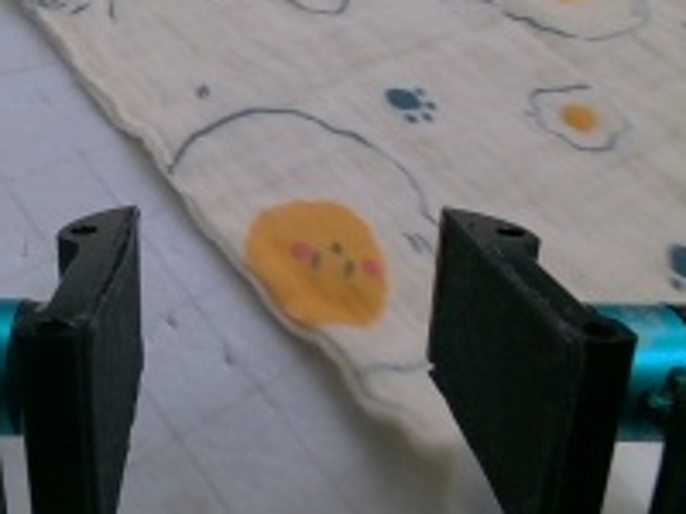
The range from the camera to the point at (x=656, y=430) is 0.08m.
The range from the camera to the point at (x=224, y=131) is 0.19m.
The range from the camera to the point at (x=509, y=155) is 0.22m.
